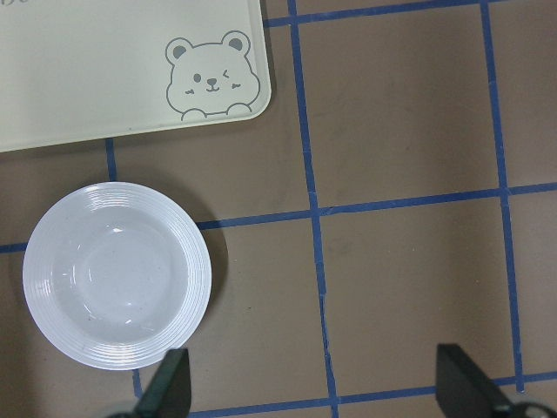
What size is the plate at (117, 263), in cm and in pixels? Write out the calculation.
Real size ≈ 22.2 cm
Edge pixels: (23, 276), (211, 276)
Apparent size = 211 − 23 = 188 px
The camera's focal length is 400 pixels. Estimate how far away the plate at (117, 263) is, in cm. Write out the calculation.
Distance = focal length × real size / apparent size = 400 × 22.2 / 188 = 47.2 cm
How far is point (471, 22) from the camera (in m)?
0.498
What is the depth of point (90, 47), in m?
0.498
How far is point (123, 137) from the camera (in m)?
0.503
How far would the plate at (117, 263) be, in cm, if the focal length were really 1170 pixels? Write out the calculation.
Distance = focal length × real size / apparent size = 1170 × 22.2 / 188 = 138.2 cm
